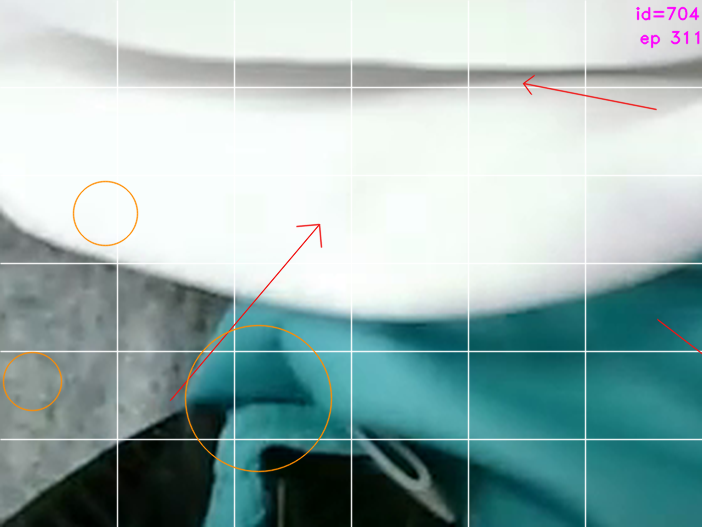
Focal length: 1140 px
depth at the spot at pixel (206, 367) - 4.5 inches
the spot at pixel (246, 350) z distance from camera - 4.4 inches
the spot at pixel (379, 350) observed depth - 4.2 inches
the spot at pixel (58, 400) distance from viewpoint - 4.8 inches
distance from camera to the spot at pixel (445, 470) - 4.5 inches
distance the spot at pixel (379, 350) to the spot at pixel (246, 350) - 0.6 inches
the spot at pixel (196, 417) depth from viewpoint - 4.6 inches
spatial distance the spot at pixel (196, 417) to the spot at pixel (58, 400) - 0.6 inches
